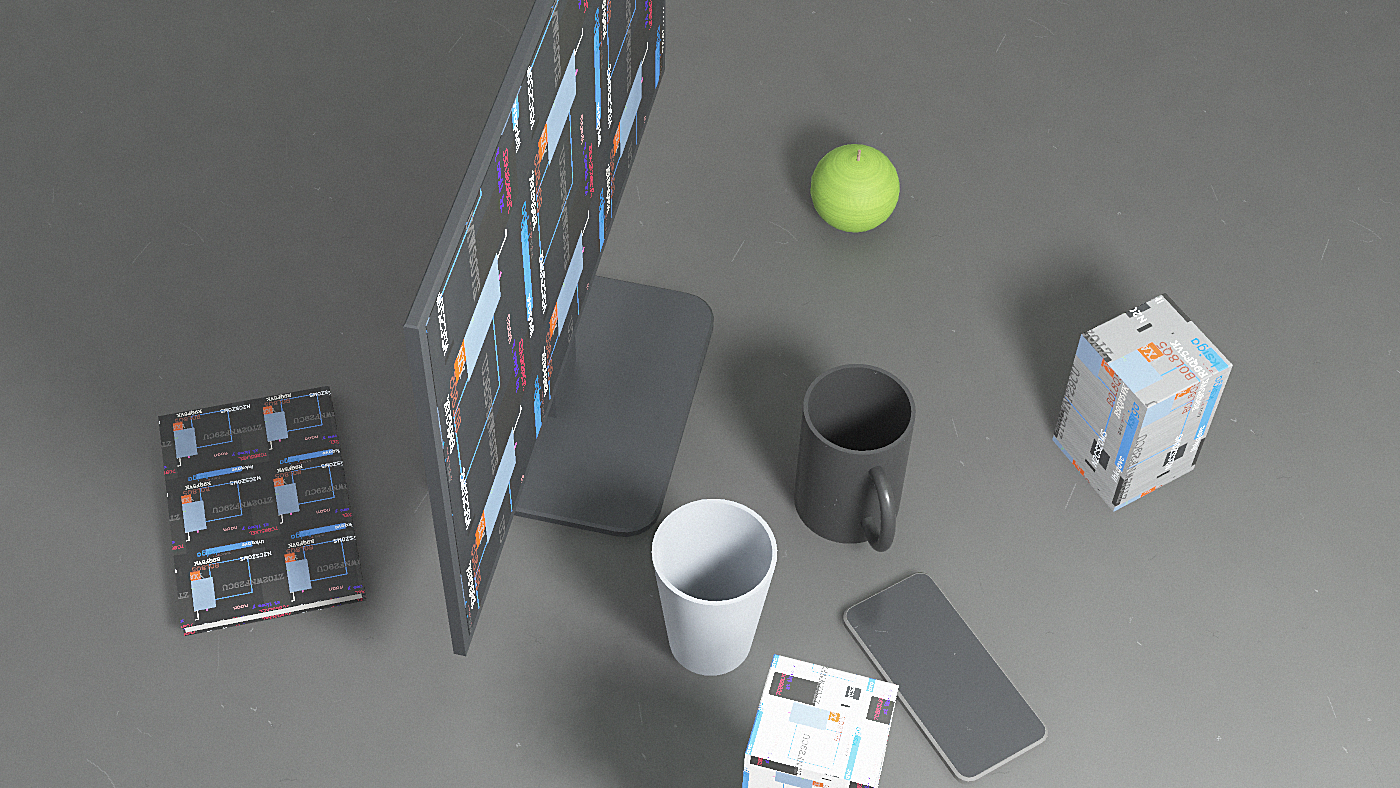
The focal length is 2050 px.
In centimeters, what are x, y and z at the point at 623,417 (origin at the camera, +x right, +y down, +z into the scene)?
(-5.5, 1.7, 147.4)

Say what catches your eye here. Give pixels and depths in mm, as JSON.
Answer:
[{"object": "cup", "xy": [713, 569], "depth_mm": 1361}, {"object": "phone", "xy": [945, 678], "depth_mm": 1354}]

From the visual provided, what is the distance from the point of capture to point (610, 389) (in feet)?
4.88

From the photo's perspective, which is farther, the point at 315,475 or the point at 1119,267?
the point at 1119,267

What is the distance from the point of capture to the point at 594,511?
142.5 centimetres

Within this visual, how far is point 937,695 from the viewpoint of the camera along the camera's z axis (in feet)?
4.42

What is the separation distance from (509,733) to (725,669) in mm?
148

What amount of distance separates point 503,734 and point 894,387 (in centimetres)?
34.7

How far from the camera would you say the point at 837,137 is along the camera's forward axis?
1657 mm

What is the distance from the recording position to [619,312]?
5.024 feet

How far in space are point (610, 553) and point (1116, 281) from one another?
1.499ft

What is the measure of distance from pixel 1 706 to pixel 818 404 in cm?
57.5

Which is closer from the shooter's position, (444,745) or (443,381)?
(443,381)

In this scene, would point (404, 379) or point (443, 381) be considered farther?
point (404, 379)

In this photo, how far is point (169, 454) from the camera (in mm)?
1445

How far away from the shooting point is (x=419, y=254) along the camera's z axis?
157.4 centimetres

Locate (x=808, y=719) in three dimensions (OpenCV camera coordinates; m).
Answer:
(0.060, 0.181, 1.137)

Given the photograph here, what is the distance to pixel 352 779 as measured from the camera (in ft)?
4.30
